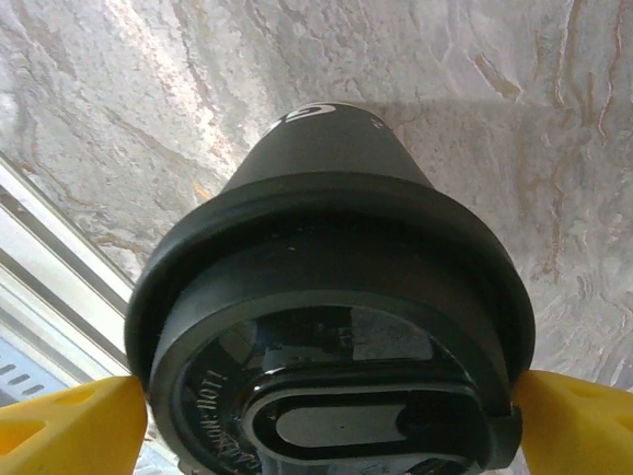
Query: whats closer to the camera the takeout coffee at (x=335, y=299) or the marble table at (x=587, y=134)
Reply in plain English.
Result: Between the takeout coffee at (x=335, y=299) and the marble table at (x=587, y=134), the one more in the foreground is the takeout coffee.
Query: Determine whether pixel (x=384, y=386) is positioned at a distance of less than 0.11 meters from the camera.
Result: yes
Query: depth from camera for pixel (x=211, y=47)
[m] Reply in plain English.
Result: The z-distance from the camera to pixel (x=211, y=47) is 0.162 meters.
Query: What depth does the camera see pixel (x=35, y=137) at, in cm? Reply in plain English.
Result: Measured from the camera, pixel (x=35, y=137) is 18.3 centimeters away.
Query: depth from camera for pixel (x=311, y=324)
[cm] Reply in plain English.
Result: Relative to the camera, pixel (x=311, y=324) sits at a depth of 7.3 centimeters.
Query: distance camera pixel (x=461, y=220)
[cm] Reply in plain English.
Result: The estimated depth of pixel (x=461, y=220) from the camera is 7.7 centimeters.
